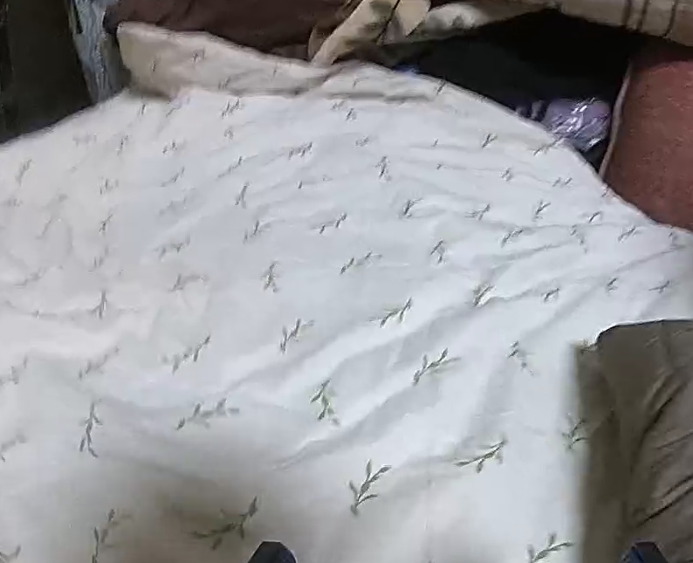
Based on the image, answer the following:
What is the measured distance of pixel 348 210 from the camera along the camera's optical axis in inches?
14.11

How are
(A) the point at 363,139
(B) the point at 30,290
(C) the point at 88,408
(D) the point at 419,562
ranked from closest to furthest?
(D) the point at 419,562
(C) the point at 88,408
(B) the point at 30,290
(A) the point at 363,139

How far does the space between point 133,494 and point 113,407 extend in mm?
49

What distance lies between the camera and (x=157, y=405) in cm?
22.4

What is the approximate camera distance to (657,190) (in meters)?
0.43

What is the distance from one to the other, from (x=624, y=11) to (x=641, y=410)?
39.3cm

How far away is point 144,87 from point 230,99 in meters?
0.11

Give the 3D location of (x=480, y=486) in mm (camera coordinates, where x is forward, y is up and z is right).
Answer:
(193, -79, 51)

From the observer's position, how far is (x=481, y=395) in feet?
0.76

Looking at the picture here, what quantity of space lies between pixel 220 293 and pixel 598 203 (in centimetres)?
30.7

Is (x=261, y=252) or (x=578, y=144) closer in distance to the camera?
(x=261, y=252)

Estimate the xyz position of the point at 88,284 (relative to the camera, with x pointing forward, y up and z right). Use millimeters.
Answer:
(299, 6, -156)

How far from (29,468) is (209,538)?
0.09 meters

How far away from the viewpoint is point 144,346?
256mm

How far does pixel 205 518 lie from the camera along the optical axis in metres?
0.18

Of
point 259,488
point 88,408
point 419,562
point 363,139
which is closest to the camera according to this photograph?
point 419,562

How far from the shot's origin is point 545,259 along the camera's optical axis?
329 millimetres

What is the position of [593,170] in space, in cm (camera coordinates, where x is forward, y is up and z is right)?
(48.7, 12.0, 23.5)

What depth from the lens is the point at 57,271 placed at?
1.011 feet

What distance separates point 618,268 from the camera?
1.096 ft

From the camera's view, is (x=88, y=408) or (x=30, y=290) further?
(x=30, y=290)

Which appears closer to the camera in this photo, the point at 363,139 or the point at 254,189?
the point at 254,189

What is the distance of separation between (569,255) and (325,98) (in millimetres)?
280
